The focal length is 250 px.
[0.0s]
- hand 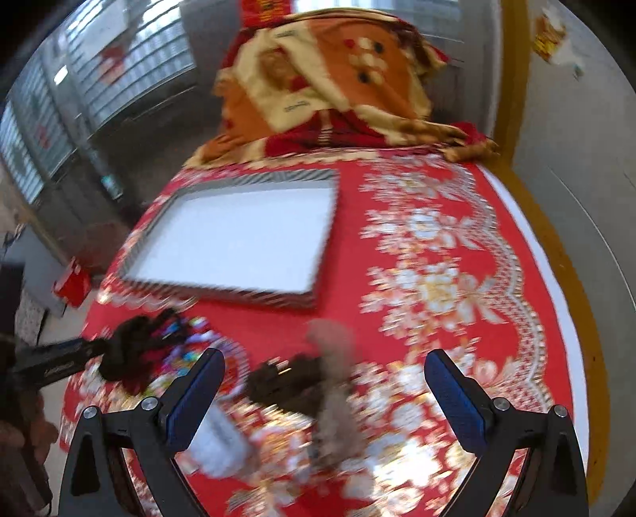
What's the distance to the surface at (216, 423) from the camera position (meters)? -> 0.175 m.
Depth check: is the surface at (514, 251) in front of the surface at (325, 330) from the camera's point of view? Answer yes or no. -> No.
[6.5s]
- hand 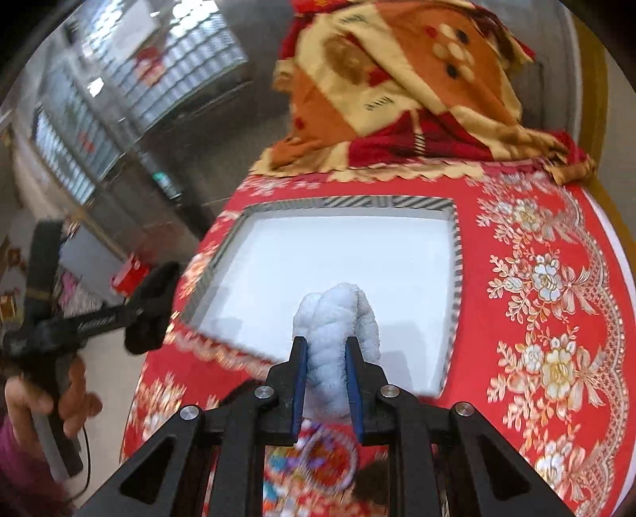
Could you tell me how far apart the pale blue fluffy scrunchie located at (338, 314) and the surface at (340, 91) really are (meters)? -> 0.498 m.
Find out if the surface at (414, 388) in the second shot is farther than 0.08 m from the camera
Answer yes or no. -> Yes.
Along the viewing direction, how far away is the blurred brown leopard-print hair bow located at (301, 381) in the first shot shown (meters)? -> 0.196 m.
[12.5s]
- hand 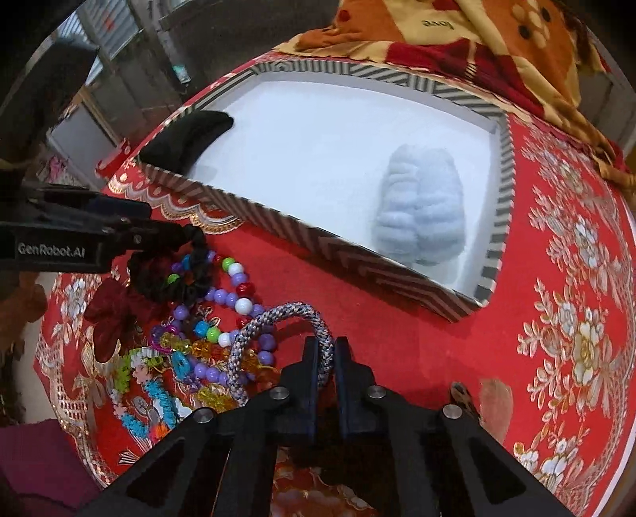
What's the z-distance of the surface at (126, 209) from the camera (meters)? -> 0.140 m.
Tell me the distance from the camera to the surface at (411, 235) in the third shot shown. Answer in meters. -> 0.114 m.
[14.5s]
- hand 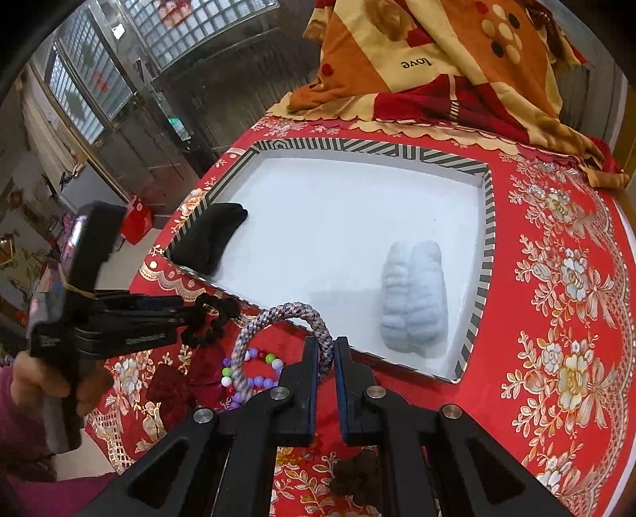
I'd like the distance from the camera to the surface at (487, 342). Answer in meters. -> 0.162 m.
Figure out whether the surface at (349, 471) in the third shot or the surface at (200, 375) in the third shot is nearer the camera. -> The surface at (349, 471) in the third shot.
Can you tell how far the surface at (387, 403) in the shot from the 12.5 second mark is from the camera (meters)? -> 0.071 m.
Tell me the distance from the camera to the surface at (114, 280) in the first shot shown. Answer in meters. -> 0.336 m.
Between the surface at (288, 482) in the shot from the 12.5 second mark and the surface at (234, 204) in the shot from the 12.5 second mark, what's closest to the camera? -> The surface at (288, 482) in the shot from the 12.5 second mark.
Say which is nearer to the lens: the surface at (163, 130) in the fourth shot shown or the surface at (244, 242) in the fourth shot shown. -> The surface at (244, 242) in the fourth shot shown.
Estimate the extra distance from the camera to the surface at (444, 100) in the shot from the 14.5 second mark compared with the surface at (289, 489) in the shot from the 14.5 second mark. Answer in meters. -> 0.152 m.
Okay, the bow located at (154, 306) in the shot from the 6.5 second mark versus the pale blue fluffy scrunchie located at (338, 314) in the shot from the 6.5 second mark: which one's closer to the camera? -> The pale blue fluffy scrunchie.
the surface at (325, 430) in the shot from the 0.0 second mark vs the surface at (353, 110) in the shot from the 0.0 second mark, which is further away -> The surface at (353, 110) in the shot from the 0.0 second mark.
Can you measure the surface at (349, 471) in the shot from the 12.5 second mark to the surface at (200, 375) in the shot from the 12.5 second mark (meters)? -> 0.095 m.
